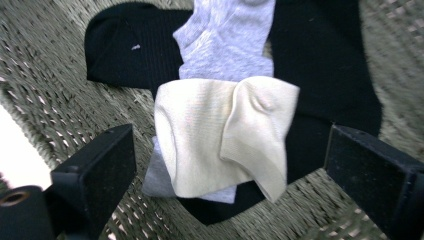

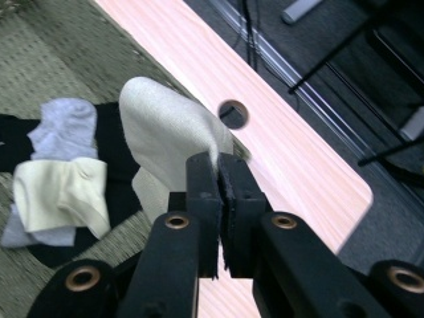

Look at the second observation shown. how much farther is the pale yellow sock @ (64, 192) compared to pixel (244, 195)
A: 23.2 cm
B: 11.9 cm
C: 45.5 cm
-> A
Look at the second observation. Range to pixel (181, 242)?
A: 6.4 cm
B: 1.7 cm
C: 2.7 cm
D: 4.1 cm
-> A
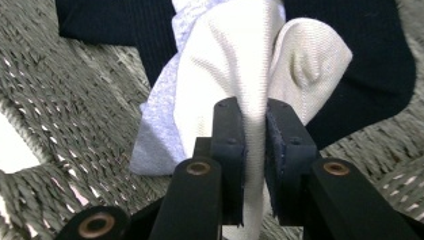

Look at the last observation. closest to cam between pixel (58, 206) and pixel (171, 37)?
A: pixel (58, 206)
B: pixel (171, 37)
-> A
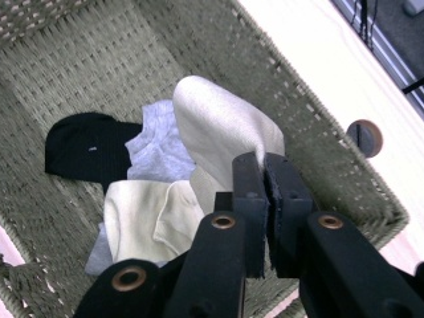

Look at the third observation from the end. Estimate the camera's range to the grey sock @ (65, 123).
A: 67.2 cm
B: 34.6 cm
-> B
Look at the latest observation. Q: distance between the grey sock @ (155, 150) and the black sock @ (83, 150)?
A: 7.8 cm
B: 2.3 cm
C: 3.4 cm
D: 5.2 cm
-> A
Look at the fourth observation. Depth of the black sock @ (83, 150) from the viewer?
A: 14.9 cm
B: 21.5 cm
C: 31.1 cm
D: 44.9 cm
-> C
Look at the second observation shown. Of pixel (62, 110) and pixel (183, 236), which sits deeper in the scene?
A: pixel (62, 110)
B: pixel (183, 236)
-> A
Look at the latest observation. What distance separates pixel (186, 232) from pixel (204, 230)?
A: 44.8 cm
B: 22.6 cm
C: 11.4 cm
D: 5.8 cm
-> B
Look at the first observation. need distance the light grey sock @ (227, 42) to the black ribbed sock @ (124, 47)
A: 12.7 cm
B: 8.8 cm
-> B
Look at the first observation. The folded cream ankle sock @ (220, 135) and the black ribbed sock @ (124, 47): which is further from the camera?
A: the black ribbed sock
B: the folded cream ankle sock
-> A
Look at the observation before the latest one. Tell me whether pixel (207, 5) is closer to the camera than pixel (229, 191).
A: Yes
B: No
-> B
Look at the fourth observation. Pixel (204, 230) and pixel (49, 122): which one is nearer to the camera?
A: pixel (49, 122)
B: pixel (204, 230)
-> B
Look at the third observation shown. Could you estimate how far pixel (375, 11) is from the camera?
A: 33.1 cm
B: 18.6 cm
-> B
